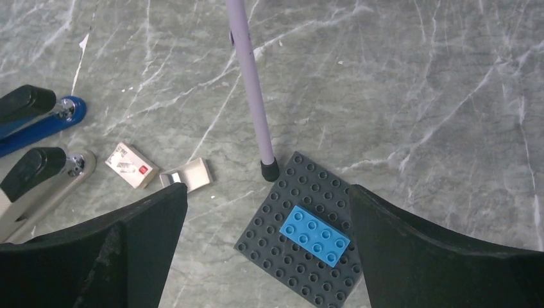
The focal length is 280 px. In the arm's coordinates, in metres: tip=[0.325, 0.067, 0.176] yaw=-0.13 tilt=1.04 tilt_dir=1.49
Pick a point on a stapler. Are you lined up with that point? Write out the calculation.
Stapler: pixel (36, 115)
Going straight down, the gripper lands at: (286, 193)
Error right in the image ≈ -0.276 m
Error up in the image ≈ 0.086 m
Image right, in the arm's axes = (cos(yaw), sin(yaw)) = (cos(-0.13), sin(-0.13)) = (0.992, -0.130)
Image up, in the arm's axes = (-sin(yaw), cos(yaw)) = (0.130, 0.992)
Move = error right × image right + error up × image up = -0.276 × (0.992, -0.130) + 0.086 × (0.130, 0.992) = (-0.263, 0.121) m
New position = tip + move = (0.325, 0.067) + (-0.263, 0.121) = (0.062, 0.188) m
Length of the move = √((-0.263)² + 0.121²) = 0.289 m
Lined up (within 0.02 m)? 0.289 ≥ 0.02, so no
